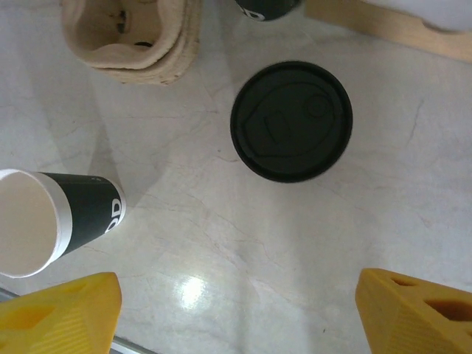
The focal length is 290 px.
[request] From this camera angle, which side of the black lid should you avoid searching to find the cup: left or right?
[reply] Right
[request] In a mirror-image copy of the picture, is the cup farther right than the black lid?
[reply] Yes
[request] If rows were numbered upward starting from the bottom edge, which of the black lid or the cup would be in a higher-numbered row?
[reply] The black lid
